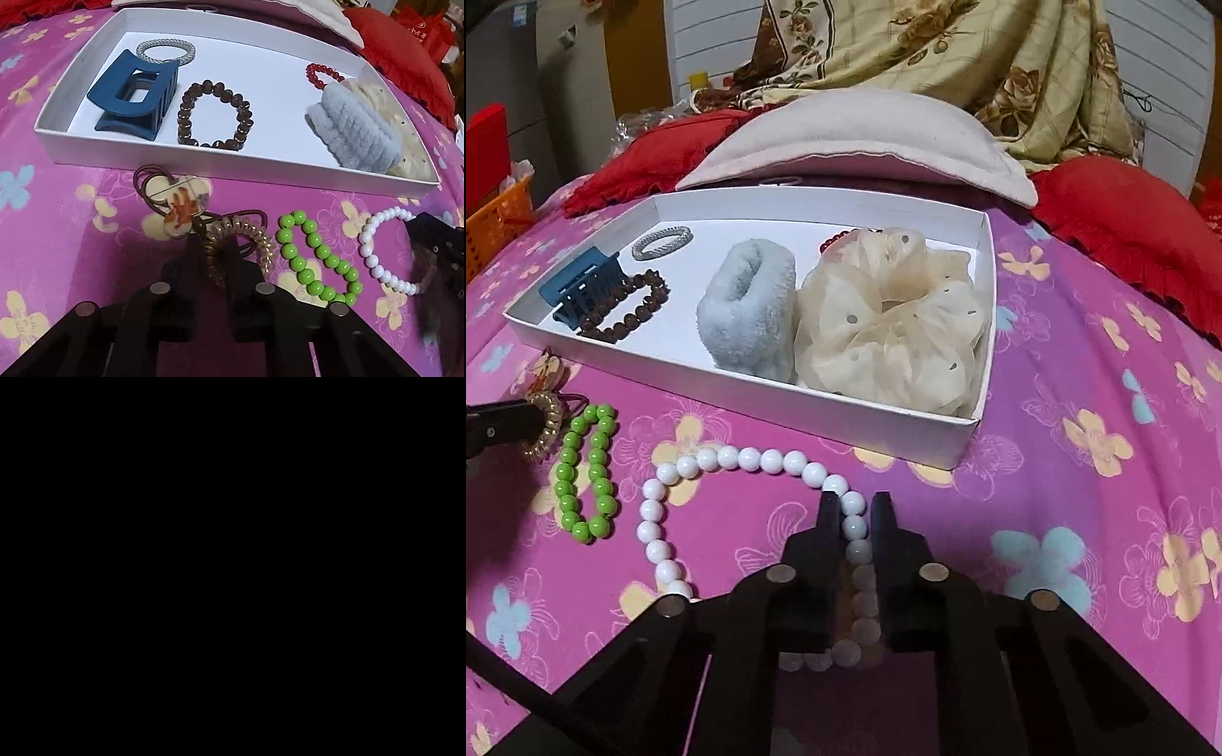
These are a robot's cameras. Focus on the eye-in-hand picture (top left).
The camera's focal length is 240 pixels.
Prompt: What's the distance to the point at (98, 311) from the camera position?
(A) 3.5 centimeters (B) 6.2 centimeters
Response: (B)

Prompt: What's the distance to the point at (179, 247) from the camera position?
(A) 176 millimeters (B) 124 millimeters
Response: (B)

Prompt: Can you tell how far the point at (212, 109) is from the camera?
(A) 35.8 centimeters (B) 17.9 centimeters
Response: (B)

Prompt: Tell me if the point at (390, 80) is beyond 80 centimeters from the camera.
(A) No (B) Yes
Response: (A)

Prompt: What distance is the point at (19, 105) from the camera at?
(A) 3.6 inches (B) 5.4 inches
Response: (B)

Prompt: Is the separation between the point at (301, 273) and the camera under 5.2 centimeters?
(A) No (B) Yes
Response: (A)

